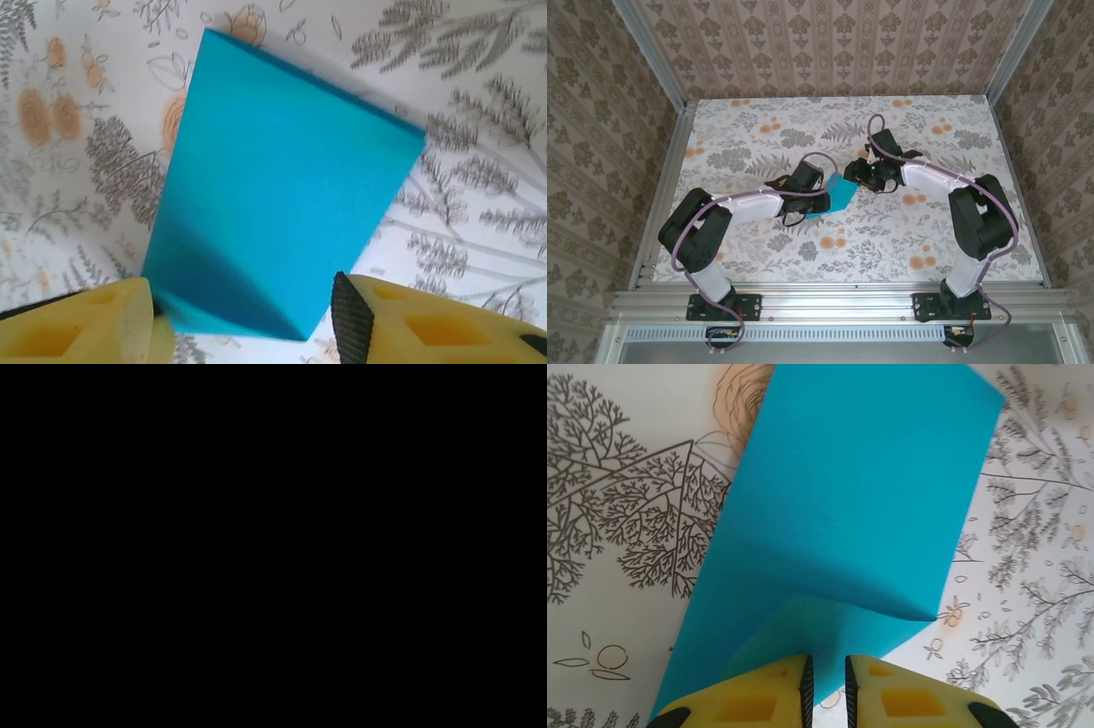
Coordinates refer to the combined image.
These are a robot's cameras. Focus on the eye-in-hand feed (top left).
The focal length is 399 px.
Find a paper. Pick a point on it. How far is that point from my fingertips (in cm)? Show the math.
Where the fingertips would meet: pixel (244, 292), depth ≈ 9.3 cm
Paper: pixel (277, 203), depth ≈ 16.1 cm
Ahead = object depth - fingertip depth = 16.1 - 9.3 = 6.8 cm
Right of the fingertips ≈ 1.4 cm
Down from the fingertips ≈ -1.1 cm
Straight-line distance = sqrt(ahead^2 + right^2 + down^2) = sqrt(6.8^2 + 1.4^2 + (-1.1)^2) = 7.0 cm
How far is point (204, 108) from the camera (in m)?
0.172
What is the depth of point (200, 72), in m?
0.169
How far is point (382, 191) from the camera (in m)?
0.136
